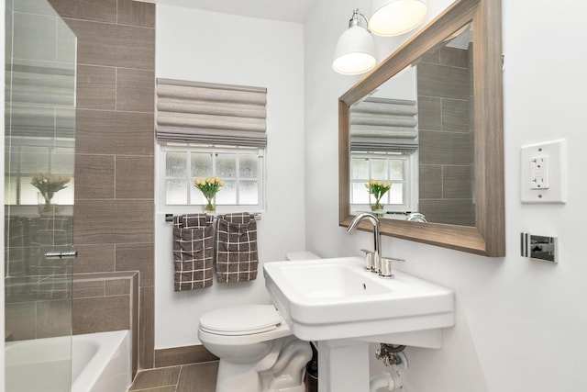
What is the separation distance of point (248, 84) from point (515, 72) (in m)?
1.93

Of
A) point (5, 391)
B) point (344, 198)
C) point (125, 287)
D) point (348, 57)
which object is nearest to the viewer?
point (5, 391)

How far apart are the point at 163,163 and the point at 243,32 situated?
118 cm

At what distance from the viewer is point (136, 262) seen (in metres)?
2.13

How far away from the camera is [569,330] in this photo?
2.08 ft

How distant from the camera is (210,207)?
7.38ft

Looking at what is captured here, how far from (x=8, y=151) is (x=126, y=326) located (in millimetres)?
1536

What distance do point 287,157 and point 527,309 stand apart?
75.1 inches

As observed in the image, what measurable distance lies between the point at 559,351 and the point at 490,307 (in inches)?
7.1

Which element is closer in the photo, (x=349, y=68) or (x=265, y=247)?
(x=349, y=68)

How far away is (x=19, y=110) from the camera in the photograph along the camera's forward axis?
2.99 feet

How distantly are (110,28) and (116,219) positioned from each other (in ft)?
4.39

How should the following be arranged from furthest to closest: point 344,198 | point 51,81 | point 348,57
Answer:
point 344,198 → point 348,57 → point 51,81

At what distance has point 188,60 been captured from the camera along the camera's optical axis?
2260 millimetres

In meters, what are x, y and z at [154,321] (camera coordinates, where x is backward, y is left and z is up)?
(-2.14, 0.97, -0.88)

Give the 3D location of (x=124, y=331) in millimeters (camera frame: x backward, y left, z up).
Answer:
(-1969, 1086, -871)

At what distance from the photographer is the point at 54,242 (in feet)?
3.80

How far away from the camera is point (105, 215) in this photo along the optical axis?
2102 millimetres

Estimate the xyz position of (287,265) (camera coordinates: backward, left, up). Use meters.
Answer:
(-1.34, 0.03, -0.30)

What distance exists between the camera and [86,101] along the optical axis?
2.09 m

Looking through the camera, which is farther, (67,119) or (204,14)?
(204,14)

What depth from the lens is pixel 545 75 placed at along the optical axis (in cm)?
68

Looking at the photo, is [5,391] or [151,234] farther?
[151,234]
